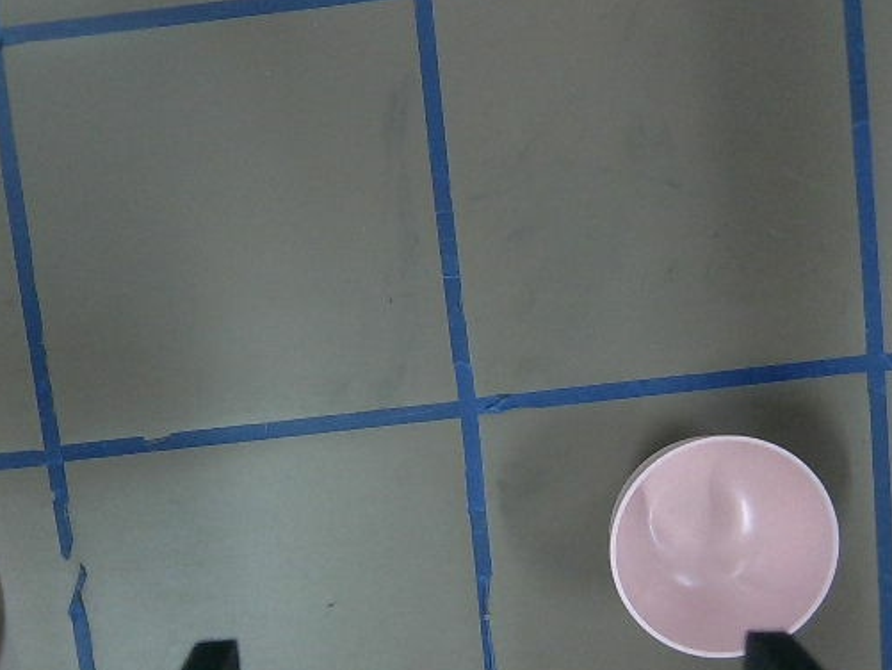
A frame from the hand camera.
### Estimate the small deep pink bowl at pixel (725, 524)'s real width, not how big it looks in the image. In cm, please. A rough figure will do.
About 12 cm.

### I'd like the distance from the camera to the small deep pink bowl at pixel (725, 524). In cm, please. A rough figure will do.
About 48 cm.

